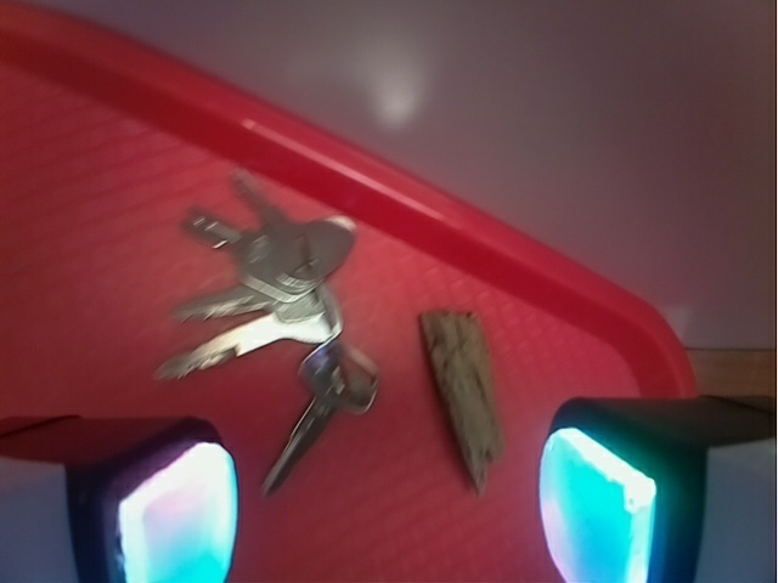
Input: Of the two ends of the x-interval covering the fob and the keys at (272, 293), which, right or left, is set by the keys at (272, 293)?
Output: left
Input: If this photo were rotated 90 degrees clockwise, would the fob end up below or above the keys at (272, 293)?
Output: below
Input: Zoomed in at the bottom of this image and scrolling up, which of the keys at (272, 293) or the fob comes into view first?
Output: the fob
